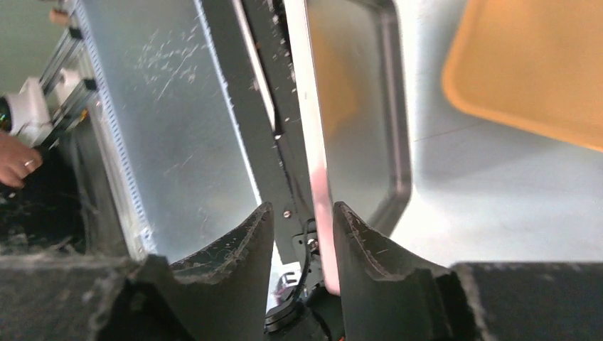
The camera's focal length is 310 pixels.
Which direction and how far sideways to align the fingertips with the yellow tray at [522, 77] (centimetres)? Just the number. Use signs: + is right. 18.8
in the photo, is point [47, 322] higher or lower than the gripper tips lower
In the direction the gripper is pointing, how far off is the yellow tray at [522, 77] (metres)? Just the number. 0.145
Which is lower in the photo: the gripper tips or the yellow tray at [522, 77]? the gripper tips
